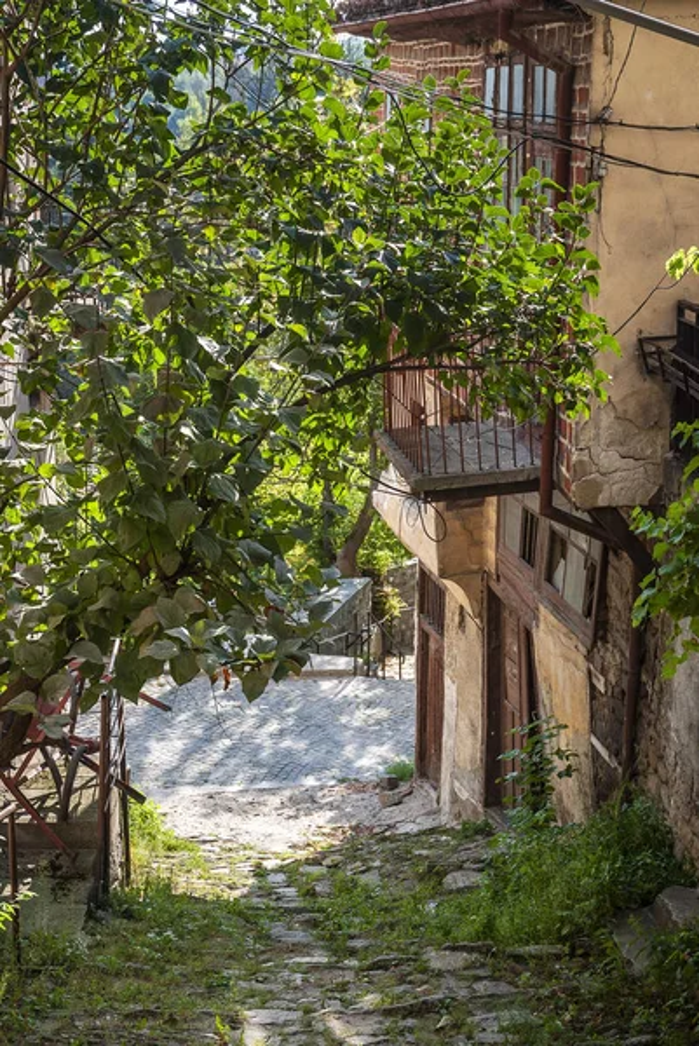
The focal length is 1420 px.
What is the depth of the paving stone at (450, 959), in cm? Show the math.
Opposite edges: (424, 959), (471, 959)
True span ≈ 27.6 cm
Apparent span = 471 - 424 = 47 px
Depth = focal length · true span / apparent span = 1420 · 27.6 / 47 = 833.9 cm
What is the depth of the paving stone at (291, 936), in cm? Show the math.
Opposite edges: (270, 932), (312, 941)
True span ≈ 30.0 cm
Apparent span = √((312 - 270)² + (941 - 932)²) = 43 px
Depth = focal length · true span / apparent span = 1420 · 30.0 / 43 = 990.7 cm
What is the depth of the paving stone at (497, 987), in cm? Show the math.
Opposite edges: (472, 988), (515, 988)
True span ≈ 23.6 cm
Apparent span = 515 - 472 = 43 px
Depth = focal length · true span / apparent span = 1420 · 23.6 / 43 = 779.3 cm
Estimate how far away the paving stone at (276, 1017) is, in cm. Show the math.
Opposite edges: (244, 1015), (302, 1015)
True span ≈ 29.6 cm
Apparent span = 302 - 244 = 58 px
Depth = focal length · true span / apparent span = 1420 · 29.6 / 58 = 724.7 cm
